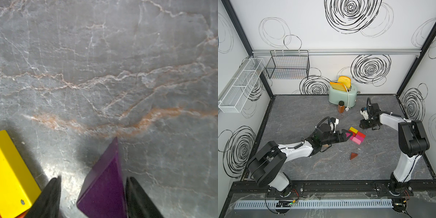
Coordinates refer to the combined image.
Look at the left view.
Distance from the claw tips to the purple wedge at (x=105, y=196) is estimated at 1.4 centimeters.
